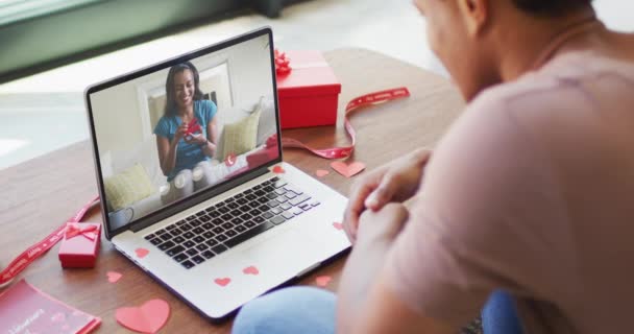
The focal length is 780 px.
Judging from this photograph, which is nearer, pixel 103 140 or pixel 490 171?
pixel 490 171

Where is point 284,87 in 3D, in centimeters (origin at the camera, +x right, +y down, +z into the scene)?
(-6, -16, 152)

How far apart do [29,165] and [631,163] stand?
1094mm

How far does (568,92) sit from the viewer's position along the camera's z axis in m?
0.68

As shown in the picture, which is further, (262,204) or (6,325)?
(262,204)

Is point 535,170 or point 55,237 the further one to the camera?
point 55,237

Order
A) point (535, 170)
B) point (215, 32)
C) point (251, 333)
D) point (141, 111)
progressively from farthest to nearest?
point (215, 32) > point (141, 111) > point (251, 333) > point (535, 170)

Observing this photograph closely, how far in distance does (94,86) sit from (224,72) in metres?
0.24

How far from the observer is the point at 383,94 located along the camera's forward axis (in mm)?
1657

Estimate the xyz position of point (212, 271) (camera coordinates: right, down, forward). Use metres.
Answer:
(-0.15, 0.15, 1.13)

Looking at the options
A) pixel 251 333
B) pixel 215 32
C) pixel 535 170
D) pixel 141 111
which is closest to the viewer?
pixel 535 170

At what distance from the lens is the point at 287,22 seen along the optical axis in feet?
11.7

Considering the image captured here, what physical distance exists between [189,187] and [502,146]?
717 mm

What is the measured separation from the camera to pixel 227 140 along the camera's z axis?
1.32 meters

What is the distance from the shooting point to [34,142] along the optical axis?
8.79ft

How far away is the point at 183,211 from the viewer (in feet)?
4.16

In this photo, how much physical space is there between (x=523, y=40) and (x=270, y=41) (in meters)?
0.65

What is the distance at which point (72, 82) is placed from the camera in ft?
9.84

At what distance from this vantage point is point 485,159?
667 millimetres

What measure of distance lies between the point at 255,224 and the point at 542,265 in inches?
24.0

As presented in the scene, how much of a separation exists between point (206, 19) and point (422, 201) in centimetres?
296

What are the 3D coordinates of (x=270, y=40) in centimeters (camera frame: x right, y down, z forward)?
(-8, -22, 134)

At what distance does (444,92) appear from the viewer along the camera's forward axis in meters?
1.67
